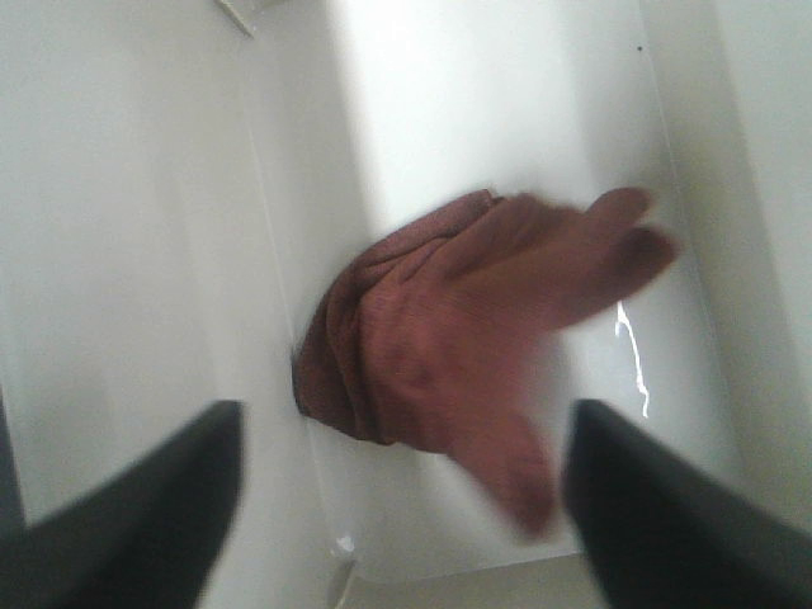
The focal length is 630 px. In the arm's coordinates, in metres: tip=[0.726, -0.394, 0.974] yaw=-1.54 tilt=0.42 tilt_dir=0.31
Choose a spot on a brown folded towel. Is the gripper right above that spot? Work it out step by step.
Brown folded towel: pixel (432, 344)
Going straight down, the gripper lands at: (446, 361)
Gap right in the image ≈ -0.007 m
Gap up in the image ≈ 0.009 m
Image right, in the arm's axes = (cos(yaw), sin(yaw)) = (cos(-1.54), sin(-1.54)) = (0.031, -1.000)
Image up, in the arm's axes = (-sin(yaw), cos(yaw)) = (1.000, 0.031)
Move = gap right · image right + gap up · image up = -0.007 · (0.031, -1.000) + 0.009 · (1.000, 0.031) = (0.009, 0.007) m
Target = tip + move = (0.726, -0.394) + (0.009, 0.007) = (0.735, -0.387) m
Length of the move = √(0.009² + 0.007²) = 0.011 m
Lined up (within 0.02 m)? 0.011 < 0.02, so yes
